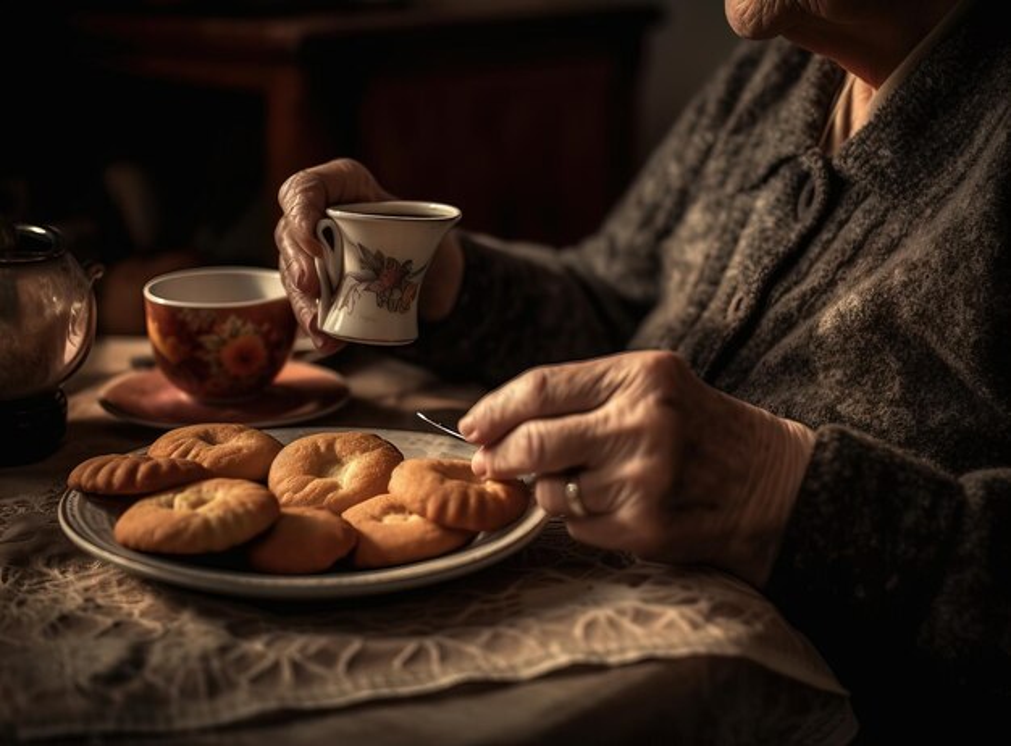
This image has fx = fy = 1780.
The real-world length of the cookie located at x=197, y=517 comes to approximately 77 millimeters.
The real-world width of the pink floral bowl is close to 93 millimeters.
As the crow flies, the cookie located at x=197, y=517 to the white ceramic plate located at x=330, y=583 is 71 millimeters.
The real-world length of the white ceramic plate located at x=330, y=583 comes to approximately 217 millimeters.
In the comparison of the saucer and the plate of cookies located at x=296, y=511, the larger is the plate of cookies.
